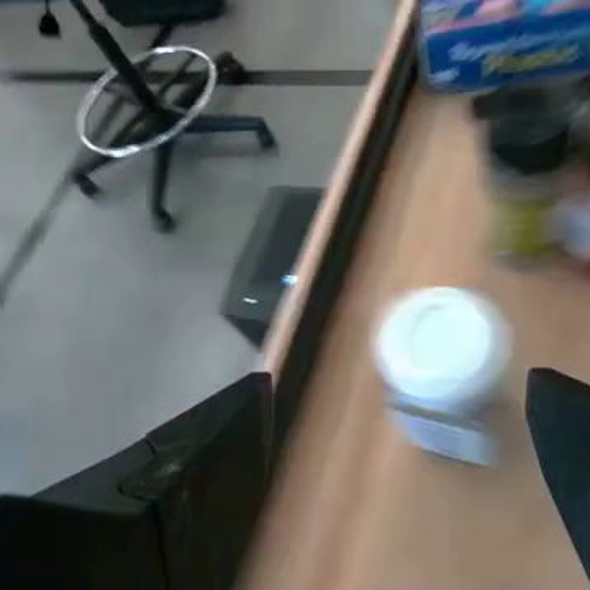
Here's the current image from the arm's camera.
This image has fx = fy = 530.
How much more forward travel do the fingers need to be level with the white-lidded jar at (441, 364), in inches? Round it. 3 inches
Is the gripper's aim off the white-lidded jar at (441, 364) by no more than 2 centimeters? nope
